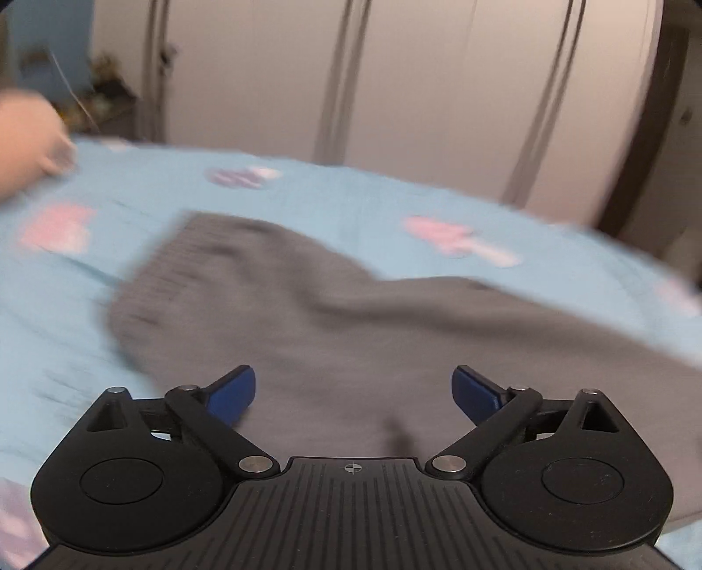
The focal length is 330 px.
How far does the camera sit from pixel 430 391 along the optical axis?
0.22 metres

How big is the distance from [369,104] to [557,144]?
788mm

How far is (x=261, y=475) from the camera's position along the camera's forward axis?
5.8cm

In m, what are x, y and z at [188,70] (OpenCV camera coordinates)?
(-0.649, -0.862, 0.959)

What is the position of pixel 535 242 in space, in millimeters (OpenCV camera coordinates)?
(285, -72, 449)

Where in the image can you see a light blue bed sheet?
[351,202]

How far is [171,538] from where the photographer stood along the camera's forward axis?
0.117 feet

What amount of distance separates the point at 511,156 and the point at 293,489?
4.554 feet

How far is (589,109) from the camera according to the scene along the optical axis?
927mm

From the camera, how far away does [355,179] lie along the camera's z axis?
0.49 meters

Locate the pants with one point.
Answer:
(176, 272)

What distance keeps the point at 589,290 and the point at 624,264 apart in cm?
24.8

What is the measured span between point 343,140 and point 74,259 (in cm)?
110.2

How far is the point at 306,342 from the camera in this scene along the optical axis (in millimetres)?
226

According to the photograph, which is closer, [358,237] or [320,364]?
[320,364]

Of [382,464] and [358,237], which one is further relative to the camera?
[358,237]

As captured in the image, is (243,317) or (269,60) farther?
(269,60)

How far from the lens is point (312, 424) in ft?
0.59

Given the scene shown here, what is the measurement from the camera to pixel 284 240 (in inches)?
11.40
